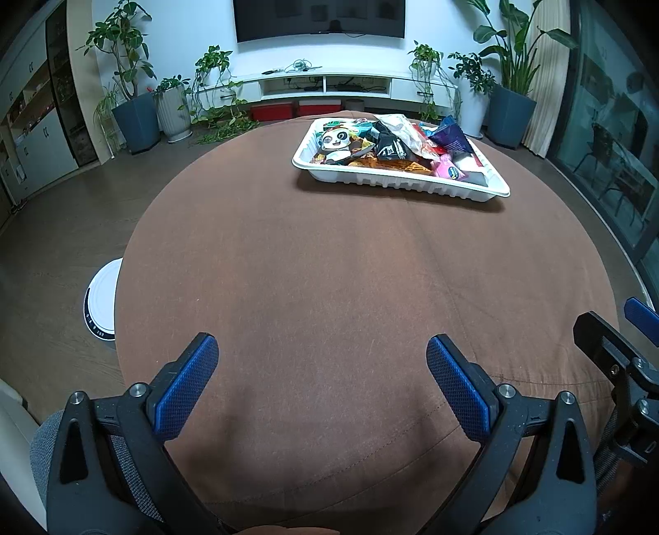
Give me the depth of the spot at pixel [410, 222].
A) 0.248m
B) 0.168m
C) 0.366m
A
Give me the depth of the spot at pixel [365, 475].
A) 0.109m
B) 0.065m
A
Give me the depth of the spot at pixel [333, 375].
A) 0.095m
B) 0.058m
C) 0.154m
C
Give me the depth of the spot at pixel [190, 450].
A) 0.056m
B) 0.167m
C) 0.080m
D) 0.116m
D
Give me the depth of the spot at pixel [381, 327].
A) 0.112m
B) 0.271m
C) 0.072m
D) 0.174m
D
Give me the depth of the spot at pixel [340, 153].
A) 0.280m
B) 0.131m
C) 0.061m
A
